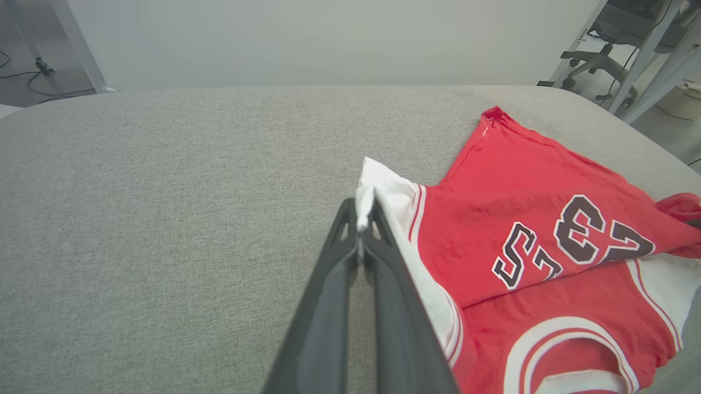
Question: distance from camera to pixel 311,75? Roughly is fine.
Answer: 58 centimeters

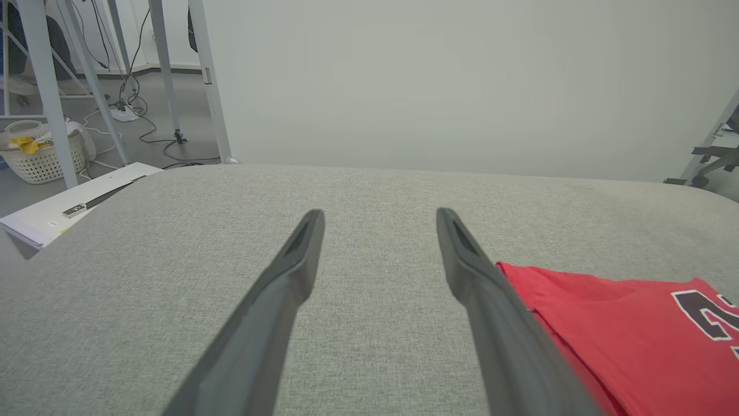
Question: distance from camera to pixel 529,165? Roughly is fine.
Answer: 65 centimeters

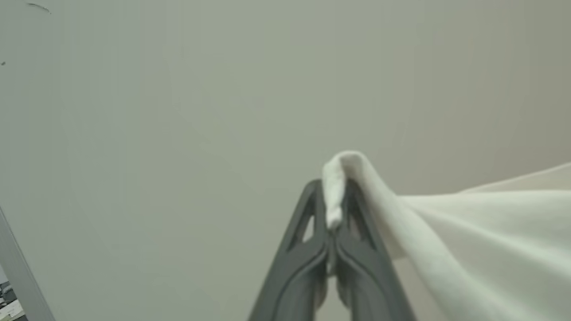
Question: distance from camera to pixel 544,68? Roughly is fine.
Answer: 29 centimeters

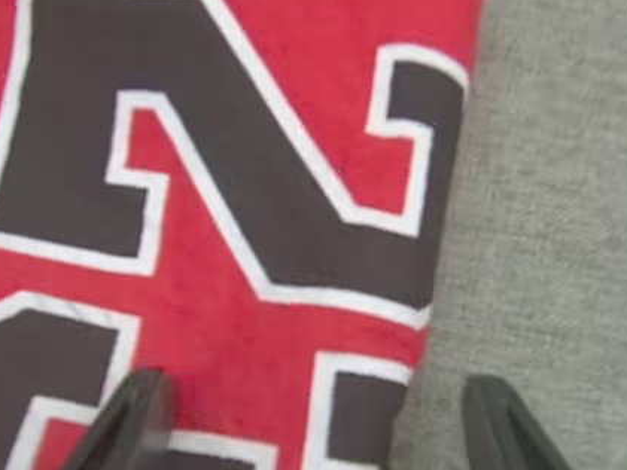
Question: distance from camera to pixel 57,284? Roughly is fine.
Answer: 12 centimeters

